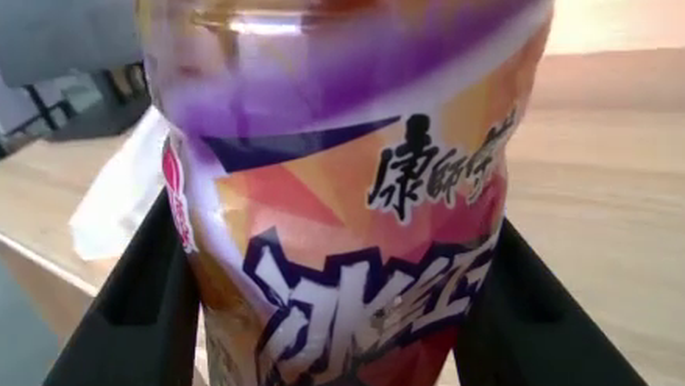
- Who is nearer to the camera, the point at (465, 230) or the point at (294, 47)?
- The point at (294, 47)
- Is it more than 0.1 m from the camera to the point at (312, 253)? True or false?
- False
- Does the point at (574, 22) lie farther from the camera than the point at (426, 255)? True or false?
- True
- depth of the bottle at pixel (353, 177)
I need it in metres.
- 0.068 m
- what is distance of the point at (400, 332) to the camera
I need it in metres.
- 0.085 m
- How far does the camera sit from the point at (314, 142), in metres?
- 0.065 m
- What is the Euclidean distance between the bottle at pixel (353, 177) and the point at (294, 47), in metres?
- 0.019 m
